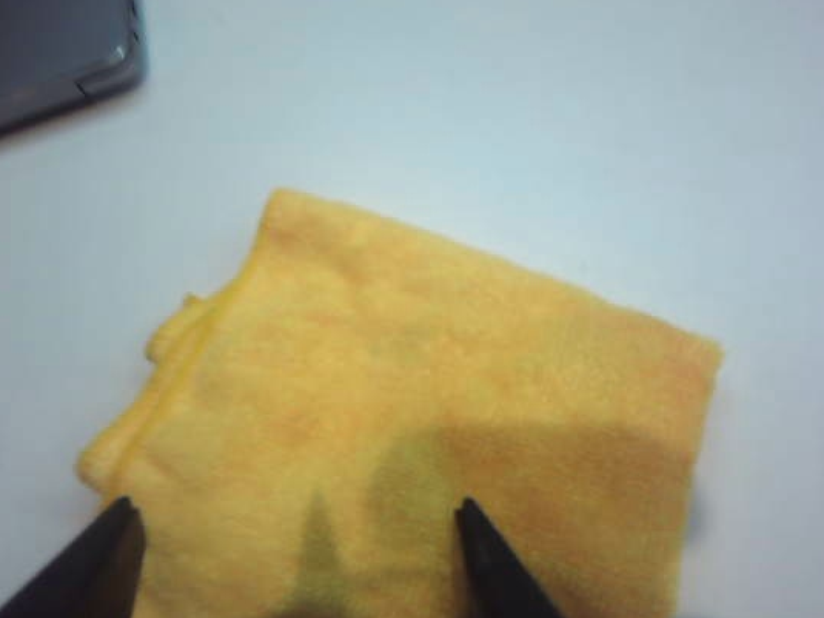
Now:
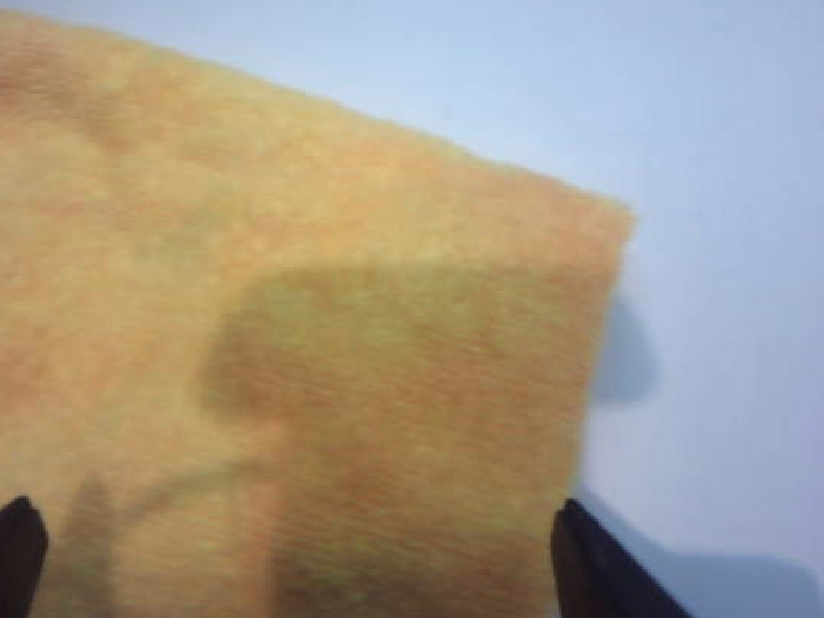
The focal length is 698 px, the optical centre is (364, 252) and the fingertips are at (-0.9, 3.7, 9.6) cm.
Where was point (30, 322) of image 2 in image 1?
[306, 392]
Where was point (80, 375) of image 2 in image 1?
[339, 429]
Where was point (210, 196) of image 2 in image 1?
[422, 317]
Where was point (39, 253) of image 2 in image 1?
[309, 347]
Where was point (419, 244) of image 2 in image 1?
[569, 358]
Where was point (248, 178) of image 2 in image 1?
[448, 307]
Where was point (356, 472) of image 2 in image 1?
[532, 508]
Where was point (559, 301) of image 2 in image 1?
[671, 404]
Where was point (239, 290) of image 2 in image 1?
[445, 380]
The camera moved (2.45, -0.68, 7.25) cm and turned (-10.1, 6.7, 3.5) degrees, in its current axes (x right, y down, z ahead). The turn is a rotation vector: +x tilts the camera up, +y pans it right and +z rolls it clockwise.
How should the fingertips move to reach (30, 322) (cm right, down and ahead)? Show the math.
In image 1: (306, 392)
Lens distortion: small
With the camera's turn undone = (306, 392) rotated by (10.1, -6.7, -3.5) degrees = (229, 274)
Parallax in x = 229 - 30 = 199 px
Pixels from centre = 229 - 364 = -135 px
Depth = (focal length * move right - pixels from centre * move ahead) / parallax = (698 * 2.45 - (-135) * 7.25) / 199 = (1710.1 - (-978.75)) / 199 = 2688.85 / 199 = 13.5 cm
Right of the camera = (x - centre x) * depth / focal length = (30 - 364) * 13.5 / 698 = -6.5 cm
Down from the camera = (y - centre y) * depth / focal length = (322 - 252) * 13.5 / 698 = 1.4 cm
From the fingertips = (right, down, depth) - fingertips = (-6.5, 1.4, 13.5) - (-0.9, 3.7, 9.6) = (-5.6, -2.3, 3.9) cm
Between the fingers? no
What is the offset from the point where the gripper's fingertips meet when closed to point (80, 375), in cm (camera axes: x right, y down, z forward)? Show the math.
In image 1: (339, 429)
Lens distortion: small
With the camera's turn undone = (339, 429) rotated by (10.1, -6.7, -3.5) degrees = (265, 307)
Parallax in x = 265 - 80 = 185 px
Pixels from centre = 265 - 364 = -99 px
Depth = (focal length * move right - pixels from centre * move ahead) / parallax = (698 * 2.45 - (-99) * 7.25) / 185 = (1710.1 - (-717.75)) / 185 = 2427.85 / 185 = 13.1 cm
Right of the camera = (x - centre x) * depth / focal length = (80 - 364) * 13.1 / 698 = -5.3 cm
Down from the camera = (y - centre y) * depth / focal length = (375 - 252) * 13.1 / 698 = 2.3 cm
From the fingertips = (right, down, depth) - fingertips = (-5.3, 2.3, 13.1) - (-0.9, 3.7, 9.6) = (-4.4, -1.4, 3.5) cm
Between the fingers? no
